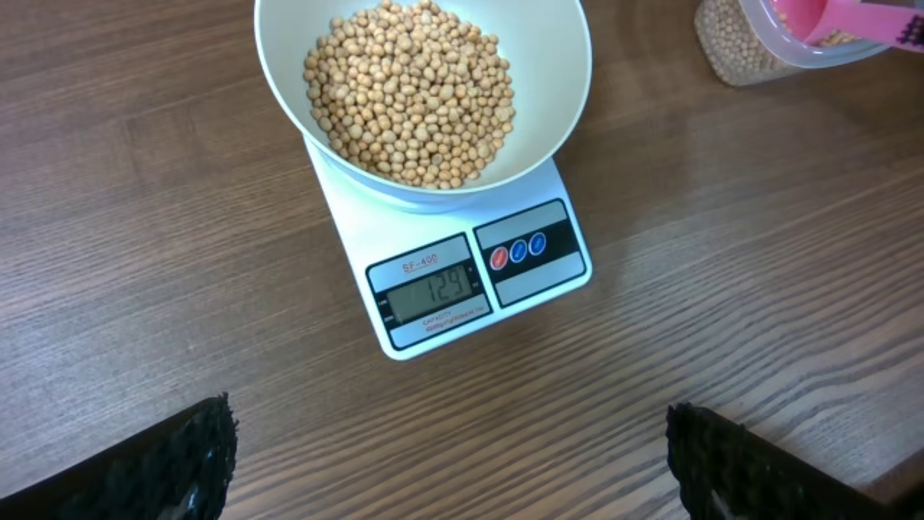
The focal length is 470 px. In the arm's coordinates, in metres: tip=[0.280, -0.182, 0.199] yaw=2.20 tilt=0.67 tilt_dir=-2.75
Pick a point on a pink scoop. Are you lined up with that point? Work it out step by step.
Pink scoop: at (887, 23)
Spot straight below the gripper: (400, 376)
Offset right in the picture ≈ 0.285 m
Offset up in the picture ≈ 0.215 m
Picture right, in the arm's axes = (cos(yaw), sin(yaw)) = (cos(2.20), sin(2.20)) = (-0.589, 0.808)
Picture up, in the arm's axes = (-sin(yaw), cos(yaw)) = (-0.808, -0.589)
Move = offset right × picture right + offset up × picture up = 0.285 × (-0.589, 0.808) + 0.215 × (-0.808, -0.589) = (-0.342, 0.104) m
Goal = tip + move = (0.280, -0.182) + (-0.342, 0.104) = (-0.062, -0.078) m
Distance to move = √((-0.342)² + 0.104²) = 0.357 m
Lined up (within 0.02 m)? 0.357 ≥ 0.02, so no
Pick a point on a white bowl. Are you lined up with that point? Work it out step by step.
White bowl: at (537, 26)
Spot straight below the gripper: (400, 376)
Offset right in the picture ≈ 0.069 m
Offset up in the picture ≈ 0.203 m
Picture right, in the arm's axes = (cos(yaw), sin(yaw)) = (cos(2.20), sin(2.20)) = (-0.589, 0.808)
Picture up, in the arm's axes = (-sin(yaw), cos(yaw)) = (-0.808, -0.589)
Move = offset right × picture right + offset up × picture up = 0.069 × (-0.589, 0.808) + 0.203 × (-0.808, -0.589) = (-0.205, -0.064) m
Goal = tip + move = (0.280, -0.182) + (-0.205, -0.064) = (0.075, -0.246) m
Distance to move = √((-0.205)² + (-0.064)²) = 0.215 m
Lined up (within 0.02 m)? 0.215 ≥ 0.02, so no
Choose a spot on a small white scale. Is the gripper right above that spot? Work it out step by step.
Small white scale: at (456, 267)
Spot straight below the gripper: (400, 376)
Offset right in the picture ≈ 0.032 m
Offset up in the picture ≈ 0.068 m
Picture right, in the arm's axes = (cos(yaw), sin(yaw)) = (cos(2.20), sin(2.20)) = (-0.589, 0.808)
Picture up, in the arm's axes = (-sin(yaw), cos(yaw)) = (-0.808, -0.589)
Move = offset right × picture right + offset up × picture up = 0.032 × (-0.589, 0.808) + 0.068 × (-0.808, -0.589) = (-0.074, -0.014) m
Goal = tip + move = (0.280, -0.182) + (-0.074, -0.014) = (0.206, -0.196) m
Distance to move = √((-0.074)² + (-0.014)²) = 0.075 m
Lined up (within 0.02 m)? 0.075 ≥ 0.02, so no
